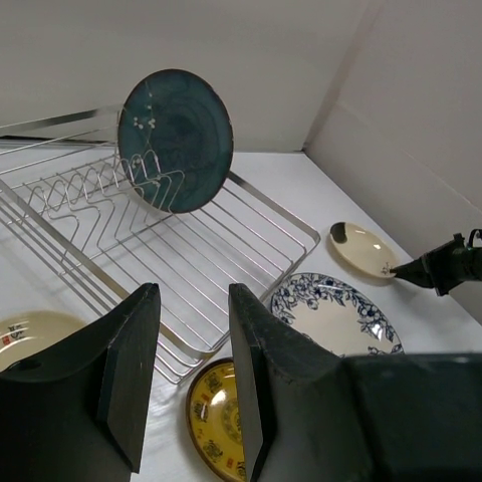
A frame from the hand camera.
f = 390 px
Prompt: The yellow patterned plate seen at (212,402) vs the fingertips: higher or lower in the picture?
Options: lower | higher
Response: lower

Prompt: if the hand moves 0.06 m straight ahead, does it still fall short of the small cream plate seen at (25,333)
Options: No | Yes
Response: Yes

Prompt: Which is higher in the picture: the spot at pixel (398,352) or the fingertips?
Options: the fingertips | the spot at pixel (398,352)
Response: the fingertips

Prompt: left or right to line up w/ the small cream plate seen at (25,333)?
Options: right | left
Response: left

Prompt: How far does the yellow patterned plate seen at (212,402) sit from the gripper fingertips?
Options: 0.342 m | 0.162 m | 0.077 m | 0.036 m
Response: 0.342 m

